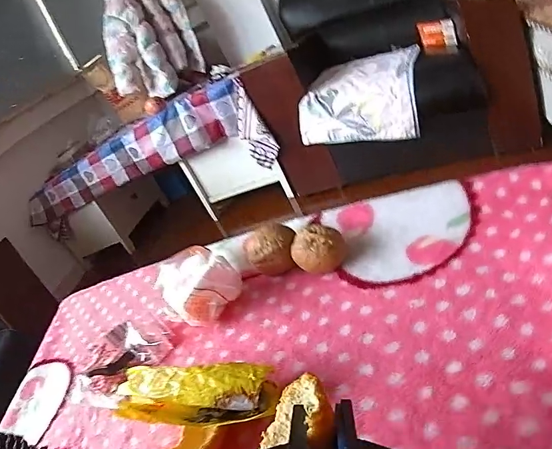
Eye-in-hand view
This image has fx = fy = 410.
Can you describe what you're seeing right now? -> I see a pink cloth with white dots holding two round brown items, a yellow wrapper and some plastic packaging, with a black seat and a table under a checked cloth in the background.
Find the depth of the spot at pixel x=468, y=10. Measure in metres. Just the number. -> 1.00
Depth of the yellow wrapper near x=198, y=394 from the viewer (metres)? Just the number. -> 0.20
Nearer to camera: the spot at pixel x=433, y=100, or the spot at pixel x=258, y=175? -> spot at pixel x=433, y=100
How far is it from the spot at pixel x=258, y=175 over to the yellow wrapper near x=198, y=394 (metres)? Just the number. -> 1.43
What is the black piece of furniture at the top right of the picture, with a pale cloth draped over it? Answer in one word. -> Sofa
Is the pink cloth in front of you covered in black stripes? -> No, it has white dots.
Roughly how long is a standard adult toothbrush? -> About 19 centimetres.
